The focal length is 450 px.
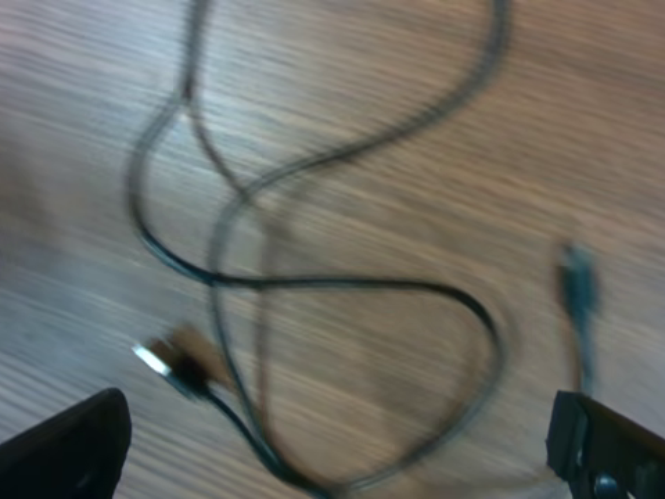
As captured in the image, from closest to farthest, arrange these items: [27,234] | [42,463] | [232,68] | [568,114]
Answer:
1. [42,463]
2. [568,114]
3. [232,68]
4. [27,234]

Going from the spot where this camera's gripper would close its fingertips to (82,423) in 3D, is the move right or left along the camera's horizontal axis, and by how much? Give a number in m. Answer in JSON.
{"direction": "left", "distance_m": 0.046}

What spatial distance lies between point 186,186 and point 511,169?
4.78 inches

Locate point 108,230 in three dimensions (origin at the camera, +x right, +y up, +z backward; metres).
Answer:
(-0.092, 0.008, -0.187)

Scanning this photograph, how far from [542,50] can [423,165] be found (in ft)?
0.17

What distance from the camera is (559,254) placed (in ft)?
0.50

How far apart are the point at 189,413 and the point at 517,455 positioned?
0.435 feet

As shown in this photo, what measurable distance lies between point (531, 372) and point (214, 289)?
124 mm

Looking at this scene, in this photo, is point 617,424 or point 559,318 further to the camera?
point 559,318

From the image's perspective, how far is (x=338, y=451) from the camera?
0.18 meters

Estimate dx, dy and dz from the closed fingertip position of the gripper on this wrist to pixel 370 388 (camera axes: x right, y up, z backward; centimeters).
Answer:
(1.2, -1.9, -7.8)

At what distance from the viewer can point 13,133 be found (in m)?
0.19

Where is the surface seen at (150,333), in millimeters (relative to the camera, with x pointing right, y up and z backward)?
(-76, -35, -190)

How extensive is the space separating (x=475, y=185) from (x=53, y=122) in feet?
0.56

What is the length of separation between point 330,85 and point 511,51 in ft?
0.20

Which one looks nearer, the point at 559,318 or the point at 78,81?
the point at 559,318

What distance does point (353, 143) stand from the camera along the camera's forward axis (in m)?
0.16

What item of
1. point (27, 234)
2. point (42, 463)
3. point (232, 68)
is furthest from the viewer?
point (27, 234)

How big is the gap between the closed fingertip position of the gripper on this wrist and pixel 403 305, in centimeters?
7.7

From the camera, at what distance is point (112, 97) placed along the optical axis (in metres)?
0.18

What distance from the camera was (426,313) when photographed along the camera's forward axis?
16.5 cm

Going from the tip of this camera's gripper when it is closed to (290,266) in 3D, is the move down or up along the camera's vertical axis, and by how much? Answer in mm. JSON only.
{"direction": "up", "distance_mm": 28}

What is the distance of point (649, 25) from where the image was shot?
0.453ft

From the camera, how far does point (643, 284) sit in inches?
5.84

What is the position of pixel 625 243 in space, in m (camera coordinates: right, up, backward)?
(0.099, 0.002, -0.148)

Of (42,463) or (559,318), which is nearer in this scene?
(42,463)

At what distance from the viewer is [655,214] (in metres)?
0.14
